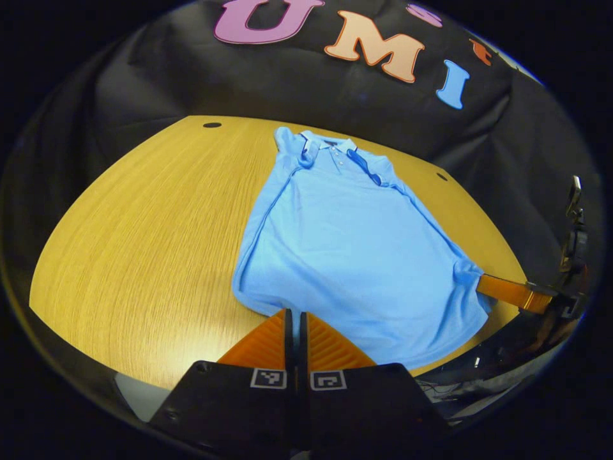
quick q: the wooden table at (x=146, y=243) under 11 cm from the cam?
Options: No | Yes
No

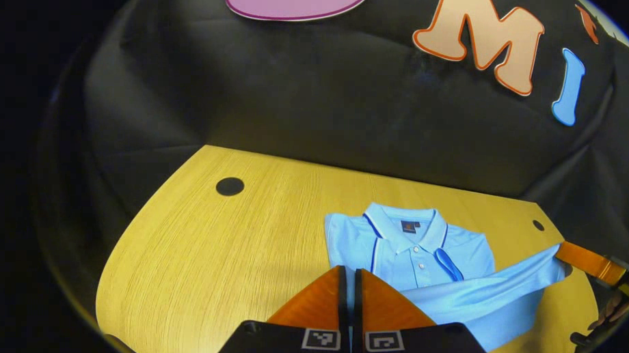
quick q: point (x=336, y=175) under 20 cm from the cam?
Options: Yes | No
No

